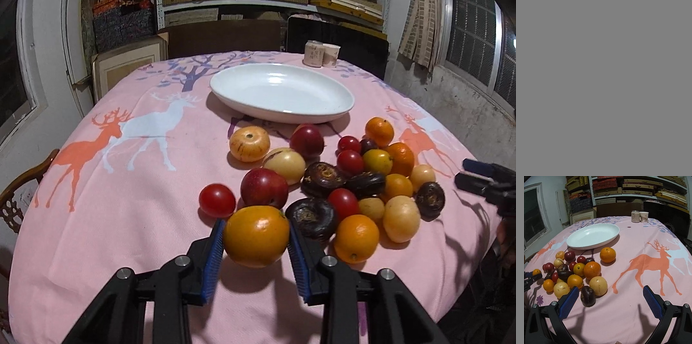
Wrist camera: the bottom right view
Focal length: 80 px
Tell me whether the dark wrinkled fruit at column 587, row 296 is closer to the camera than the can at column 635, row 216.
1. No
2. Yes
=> 2.
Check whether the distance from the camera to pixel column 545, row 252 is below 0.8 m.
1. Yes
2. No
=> 1.
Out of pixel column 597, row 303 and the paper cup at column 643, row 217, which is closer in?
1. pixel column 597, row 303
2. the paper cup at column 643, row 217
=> 1.
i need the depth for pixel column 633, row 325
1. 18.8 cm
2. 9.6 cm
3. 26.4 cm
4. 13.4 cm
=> 2.
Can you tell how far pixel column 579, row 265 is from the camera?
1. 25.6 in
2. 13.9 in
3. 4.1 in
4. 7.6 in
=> 4.
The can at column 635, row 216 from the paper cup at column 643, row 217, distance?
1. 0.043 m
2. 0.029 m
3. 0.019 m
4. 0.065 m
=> 4.
